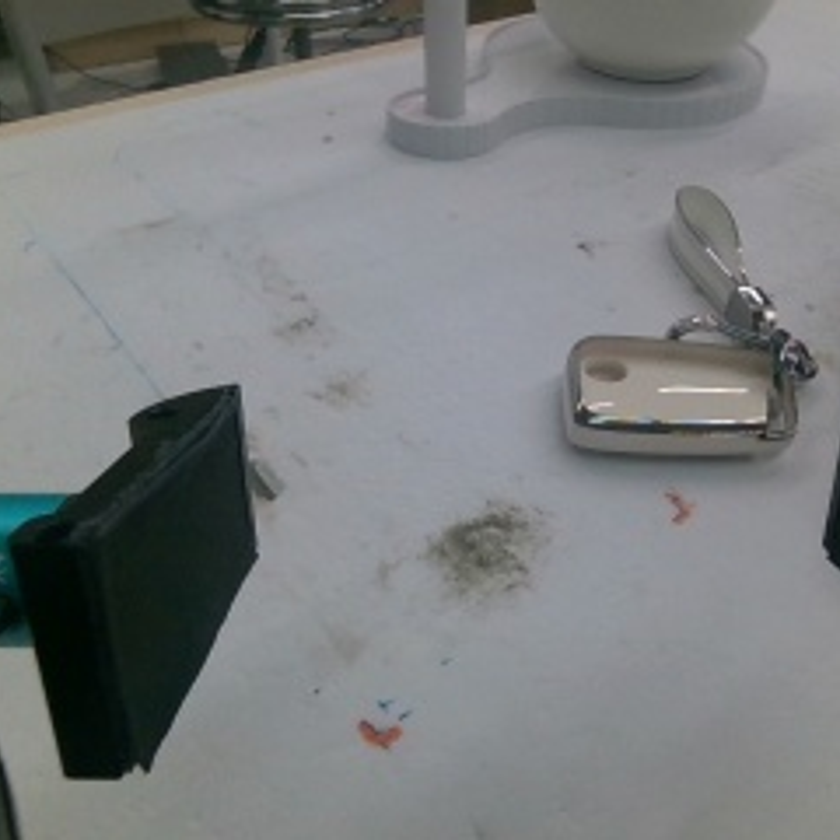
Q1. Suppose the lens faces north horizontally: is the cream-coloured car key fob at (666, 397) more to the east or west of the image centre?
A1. East.

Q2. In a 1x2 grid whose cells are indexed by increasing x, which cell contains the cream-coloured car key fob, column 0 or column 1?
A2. Column 1.

